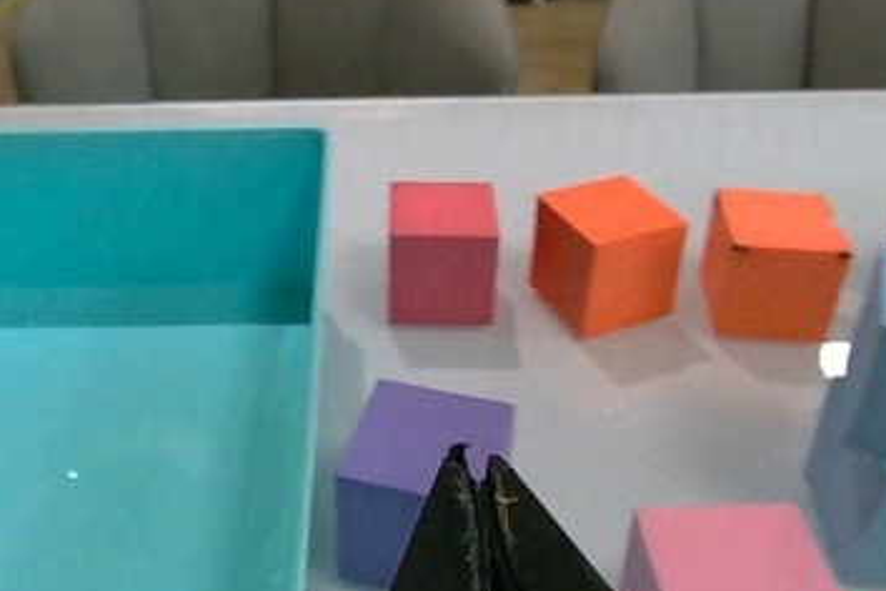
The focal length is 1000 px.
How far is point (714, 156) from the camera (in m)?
0.740
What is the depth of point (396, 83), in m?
0.994
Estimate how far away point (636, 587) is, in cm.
35.2
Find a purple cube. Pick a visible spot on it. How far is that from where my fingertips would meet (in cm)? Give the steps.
Where the fingertips would meet: pixel (445, 452), depth ~ 10.2 cm
Purple cube: pixel (411, 426), depth ~ 39.2 cm
Forward = object depth - fingertip depth = 39.2 - 10.2 = 29.0 cm
Right of the fingertips ~ 1.2 cm
Down from the fingertips ~ 5.1 cm
Straight-line distance = sqrt(forward**2 + right**2 + down**2) = sqrt(29.0**2 + 1.2**2 + 5.1**2) = 29.5 cm
